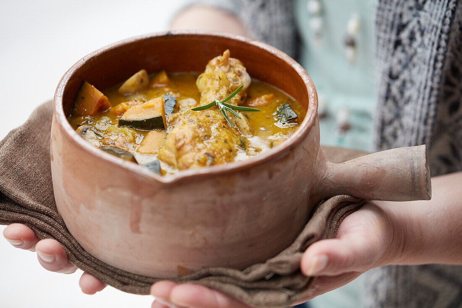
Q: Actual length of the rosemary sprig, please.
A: 5.1 cm
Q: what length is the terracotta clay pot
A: 24.8 cm
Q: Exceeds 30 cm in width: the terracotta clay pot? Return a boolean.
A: false
